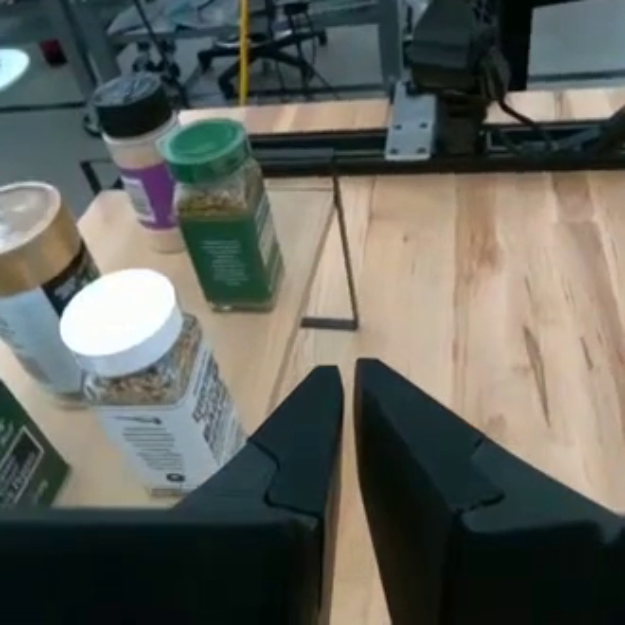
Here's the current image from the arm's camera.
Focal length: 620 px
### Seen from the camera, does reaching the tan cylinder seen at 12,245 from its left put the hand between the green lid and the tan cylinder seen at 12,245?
No

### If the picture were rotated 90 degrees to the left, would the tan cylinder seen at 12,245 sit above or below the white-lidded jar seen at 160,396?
Below

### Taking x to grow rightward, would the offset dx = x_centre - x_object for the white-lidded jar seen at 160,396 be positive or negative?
Positive

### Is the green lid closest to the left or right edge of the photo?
Left

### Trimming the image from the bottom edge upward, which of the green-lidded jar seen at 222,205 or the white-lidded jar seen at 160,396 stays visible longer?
The green-lidded jar

